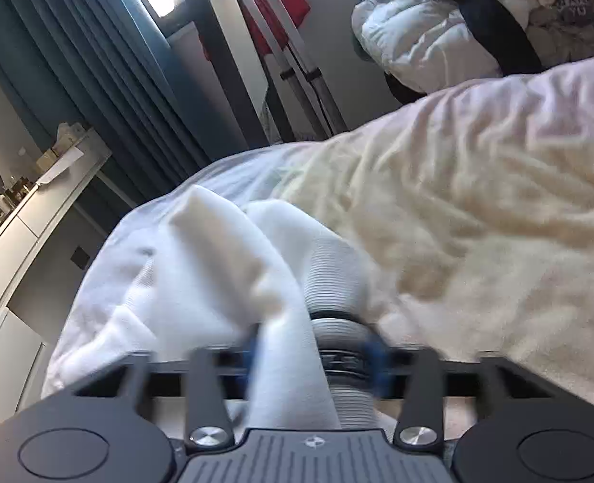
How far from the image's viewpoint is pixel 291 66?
99.7 cm

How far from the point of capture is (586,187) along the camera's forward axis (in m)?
0.165

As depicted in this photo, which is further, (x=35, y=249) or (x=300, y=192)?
(x=35, y=249)

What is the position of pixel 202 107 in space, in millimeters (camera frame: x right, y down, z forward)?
(-384, -536, 1331)

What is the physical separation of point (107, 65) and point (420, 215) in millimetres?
1422

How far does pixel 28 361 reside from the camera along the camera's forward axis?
2.587 feet

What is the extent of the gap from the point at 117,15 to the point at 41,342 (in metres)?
1.170

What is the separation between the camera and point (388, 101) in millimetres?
1177

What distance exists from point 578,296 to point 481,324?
0.183 feet

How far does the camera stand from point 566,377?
0.386ft

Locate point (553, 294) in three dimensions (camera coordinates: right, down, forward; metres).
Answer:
(0.129, 0.027, 0.146)

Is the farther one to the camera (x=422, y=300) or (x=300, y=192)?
(x=300, y=192)

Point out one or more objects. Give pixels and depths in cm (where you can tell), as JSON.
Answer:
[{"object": "white duvet", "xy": [431, 32], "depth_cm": 66.1}, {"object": "folded metal rack", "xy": [274, 50], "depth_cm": 97.7}, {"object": "white garment", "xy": [226, 258]}, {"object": "white dresser", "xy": [24, 239], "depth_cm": 90.1}]

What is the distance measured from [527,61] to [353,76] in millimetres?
676

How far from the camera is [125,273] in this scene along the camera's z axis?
307 millimetres

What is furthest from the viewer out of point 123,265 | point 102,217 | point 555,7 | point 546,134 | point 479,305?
point 102,217

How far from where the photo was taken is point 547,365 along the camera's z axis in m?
0.126

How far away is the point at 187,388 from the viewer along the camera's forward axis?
7.7cm
